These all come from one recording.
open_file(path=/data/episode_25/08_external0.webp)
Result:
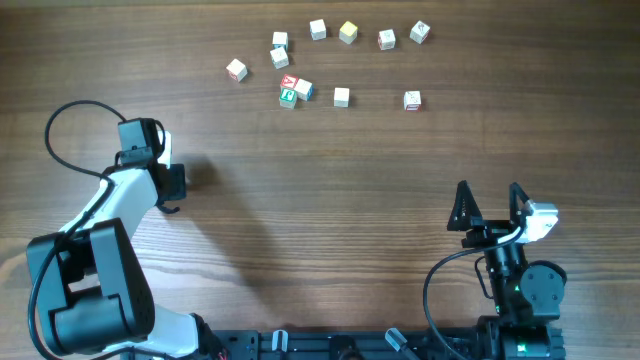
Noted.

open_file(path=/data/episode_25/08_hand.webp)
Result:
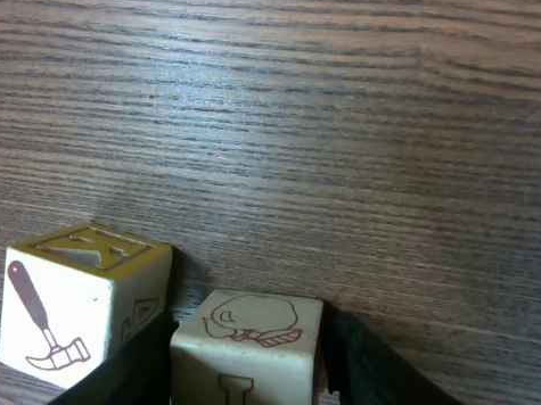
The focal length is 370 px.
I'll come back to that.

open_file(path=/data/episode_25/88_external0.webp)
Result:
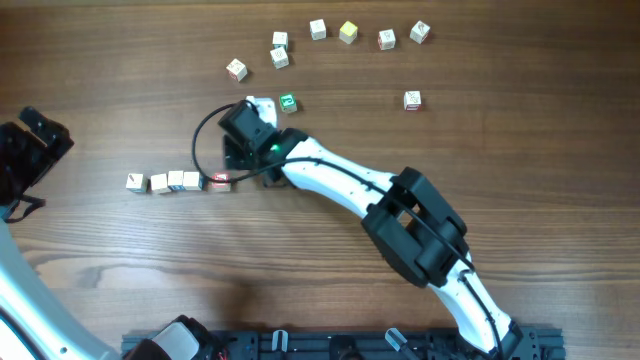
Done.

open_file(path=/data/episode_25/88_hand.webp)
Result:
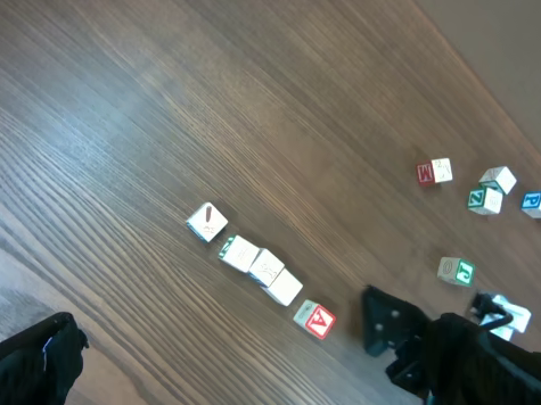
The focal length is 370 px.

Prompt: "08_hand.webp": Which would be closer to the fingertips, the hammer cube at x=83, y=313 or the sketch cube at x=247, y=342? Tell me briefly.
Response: the sketch cube

